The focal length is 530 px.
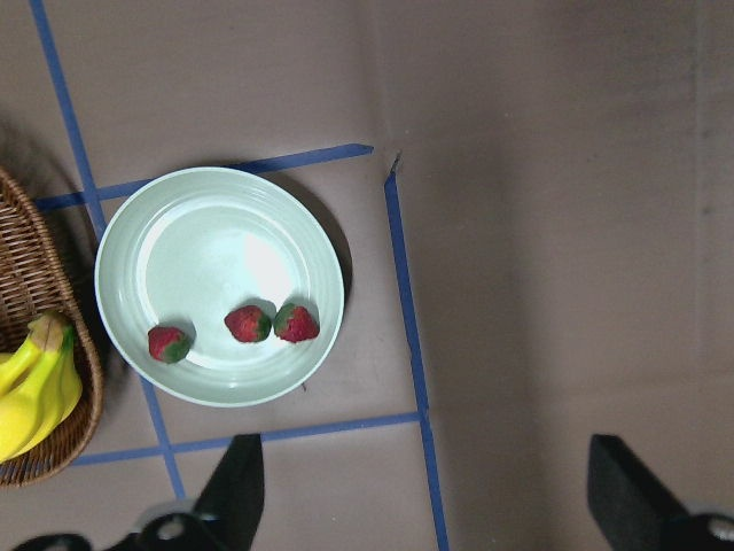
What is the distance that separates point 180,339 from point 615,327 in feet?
1.180

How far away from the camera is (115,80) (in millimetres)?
405

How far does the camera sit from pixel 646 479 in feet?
0.393

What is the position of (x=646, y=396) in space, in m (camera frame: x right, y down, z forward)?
(0.239, 0.103, 0.460)

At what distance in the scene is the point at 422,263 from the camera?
43.4 cm

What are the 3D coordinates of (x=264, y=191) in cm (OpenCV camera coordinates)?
(-8.0, -6.6, 40.4)

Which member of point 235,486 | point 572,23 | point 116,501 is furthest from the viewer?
point 116,501

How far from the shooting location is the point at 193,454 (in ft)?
1.576

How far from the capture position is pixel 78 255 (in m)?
0.438

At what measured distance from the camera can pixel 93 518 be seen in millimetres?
498

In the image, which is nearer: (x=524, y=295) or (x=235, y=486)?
(x=235, y=486)

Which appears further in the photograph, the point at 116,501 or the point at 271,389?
the point at 116,501

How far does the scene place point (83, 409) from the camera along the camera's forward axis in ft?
1.481

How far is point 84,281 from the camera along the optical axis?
445 millimetres

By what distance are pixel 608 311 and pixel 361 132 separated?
0.250 m

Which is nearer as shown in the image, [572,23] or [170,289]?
[572,23]

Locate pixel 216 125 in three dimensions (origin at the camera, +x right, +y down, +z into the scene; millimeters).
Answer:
(-119, -117, 411)

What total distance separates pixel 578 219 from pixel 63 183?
412mm

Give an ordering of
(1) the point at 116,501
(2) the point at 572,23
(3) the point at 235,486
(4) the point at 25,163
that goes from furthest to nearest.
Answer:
1. (1) the point at 116,501
2. (4) the point at 25,163
3. (2) the point at 572,23
4. (3) the point at 235,486

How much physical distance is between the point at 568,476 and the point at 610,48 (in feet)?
1.180

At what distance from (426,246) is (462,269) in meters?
0.036

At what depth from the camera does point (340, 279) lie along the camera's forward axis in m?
0.416

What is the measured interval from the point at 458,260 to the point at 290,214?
13.9 centimetres
